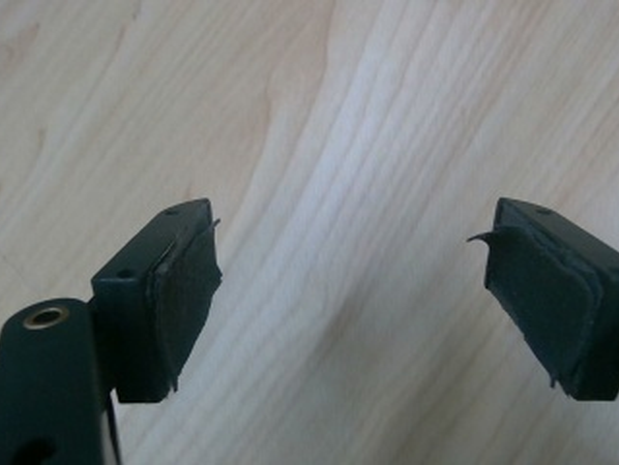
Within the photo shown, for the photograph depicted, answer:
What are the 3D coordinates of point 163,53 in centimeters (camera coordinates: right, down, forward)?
(-6.9, -8.4, 19.8)

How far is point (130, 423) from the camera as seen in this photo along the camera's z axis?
0.469ft

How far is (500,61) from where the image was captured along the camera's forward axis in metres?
0.14

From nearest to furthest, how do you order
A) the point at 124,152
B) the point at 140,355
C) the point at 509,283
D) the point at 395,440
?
1. the point at 140,355
2. the point at 509,283
3. the point at 395,440
4. the point at 124,152

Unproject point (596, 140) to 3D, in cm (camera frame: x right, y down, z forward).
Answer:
(9.0, -2.9, 12.7)

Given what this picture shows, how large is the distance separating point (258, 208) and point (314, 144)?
3.2 cm

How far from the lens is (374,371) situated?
0.12 meters

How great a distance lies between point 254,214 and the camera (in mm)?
155

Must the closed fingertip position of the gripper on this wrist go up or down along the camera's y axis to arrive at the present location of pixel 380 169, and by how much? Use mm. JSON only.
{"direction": "up", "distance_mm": 28}

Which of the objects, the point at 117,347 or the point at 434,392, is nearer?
the point at 117,347

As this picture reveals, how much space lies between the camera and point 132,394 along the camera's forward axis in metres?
0.08

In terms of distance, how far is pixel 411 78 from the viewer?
153 mm

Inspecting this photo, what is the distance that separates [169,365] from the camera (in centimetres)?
7.7

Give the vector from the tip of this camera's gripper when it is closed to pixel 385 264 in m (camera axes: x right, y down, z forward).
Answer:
(0.011, 0.004, 0.022)

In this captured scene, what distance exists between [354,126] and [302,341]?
7.9 centimetres

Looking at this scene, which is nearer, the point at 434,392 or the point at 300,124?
the point at 434,392

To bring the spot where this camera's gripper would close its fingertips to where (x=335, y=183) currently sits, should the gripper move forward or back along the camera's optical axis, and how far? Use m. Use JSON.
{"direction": "forward", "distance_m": 0.037}

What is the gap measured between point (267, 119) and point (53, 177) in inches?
4.15

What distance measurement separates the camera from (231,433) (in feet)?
0.43

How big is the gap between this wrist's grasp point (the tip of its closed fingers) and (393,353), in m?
0.03

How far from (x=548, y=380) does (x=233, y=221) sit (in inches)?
4.43

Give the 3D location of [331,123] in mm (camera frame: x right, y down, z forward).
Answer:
(9, -41, 157)

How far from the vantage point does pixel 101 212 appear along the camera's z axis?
0.582 ft

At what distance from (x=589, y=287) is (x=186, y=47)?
18.9 centimetres

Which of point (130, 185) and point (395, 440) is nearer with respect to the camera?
point (395, 440)

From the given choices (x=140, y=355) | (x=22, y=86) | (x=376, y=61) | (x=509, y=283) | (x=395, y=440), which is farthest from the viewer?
(x=22, y=86)

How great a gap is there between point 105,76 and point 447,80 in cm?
16.0
